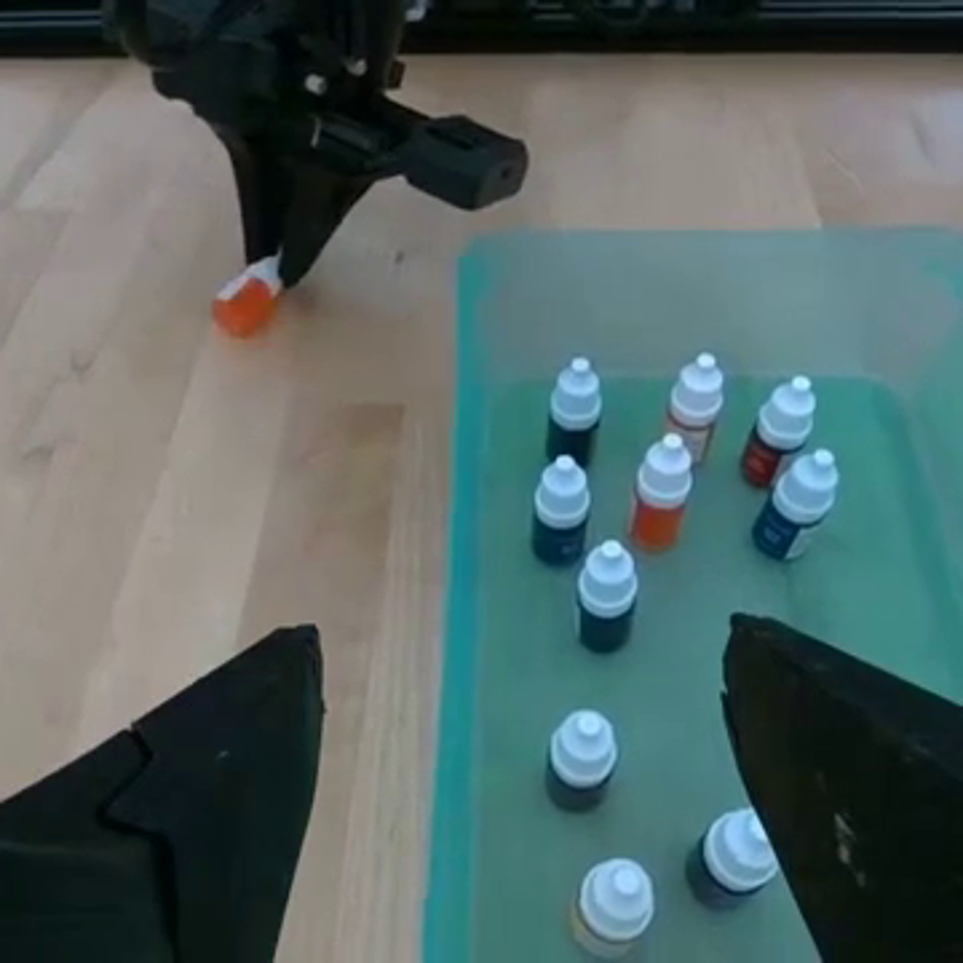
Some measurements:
<question>Does the small food coloring bottle near (787, 413) sit on the left-hand side of the gripper in this picture? Reply YES or NO.</question>
<answer>NO</answer>
<question>From the tips of the fingers, how far forward along the approach axis is the small food coloring bottle near (787, 413)? Reply in plain English.</question>
<answer>Estimated 7.5 inches.</answer>
